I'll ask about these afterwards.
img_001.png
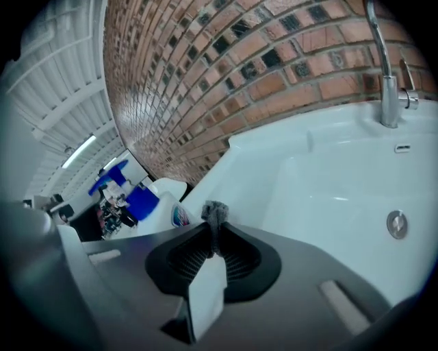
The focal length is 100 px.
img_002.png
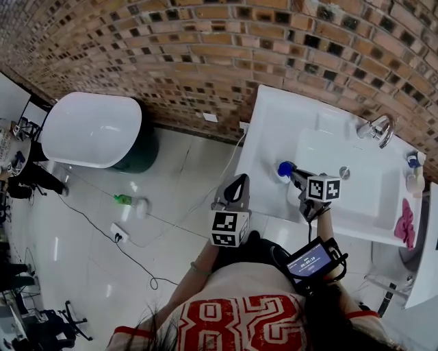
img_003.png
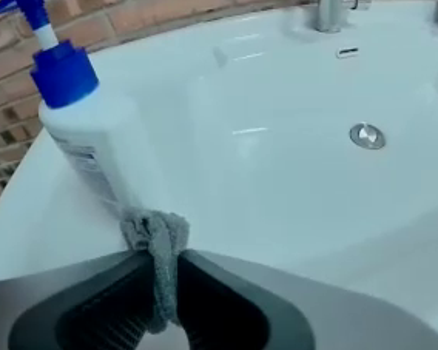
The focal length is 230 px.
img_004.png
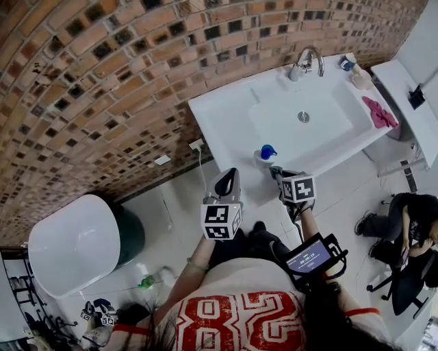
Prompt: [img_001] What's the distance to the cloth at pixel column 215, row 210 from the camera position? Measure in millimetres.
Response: 113 mm

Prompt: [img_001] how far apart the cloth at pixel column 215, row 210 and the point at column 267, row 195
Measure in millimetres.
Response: 123 mm

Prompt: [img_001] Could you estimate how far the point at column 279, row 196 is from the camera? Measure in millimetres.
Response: 175 mm

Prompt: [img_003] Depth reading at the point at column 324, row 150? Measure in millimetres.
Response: 335 mm

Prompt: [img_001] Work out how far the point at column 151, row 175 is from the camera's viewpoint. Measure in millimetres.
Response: 2641 mm

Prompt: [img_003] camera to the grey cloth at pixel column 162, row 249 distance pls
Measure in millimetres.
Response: 106 mm

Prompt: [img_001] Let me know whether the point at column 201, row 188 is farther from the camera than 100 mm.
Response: Yes

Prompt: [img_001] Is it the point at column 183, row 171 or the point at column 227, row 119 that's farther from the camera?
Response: The point at column 183, row 171

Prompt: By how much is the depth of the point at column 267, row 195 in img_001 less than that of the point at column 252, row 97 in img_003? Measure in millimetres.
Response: 167 mm

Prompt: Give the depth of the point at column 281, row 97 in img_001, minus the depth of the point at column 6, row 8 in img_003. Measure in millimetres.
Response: 170 mm

